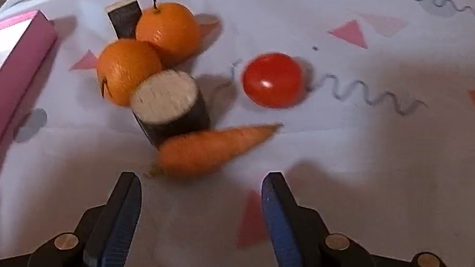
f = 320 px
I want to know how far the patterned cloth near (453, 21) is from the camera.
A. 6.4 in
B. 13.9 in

A

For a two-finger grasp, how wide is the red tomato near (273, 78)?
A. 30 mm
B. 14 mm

A

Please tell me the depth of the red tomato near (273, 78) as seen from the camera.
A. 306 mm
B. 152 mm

B

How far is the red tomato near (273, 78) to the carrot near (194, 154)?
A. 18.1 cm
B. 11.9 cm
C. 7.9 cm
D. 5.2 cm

D

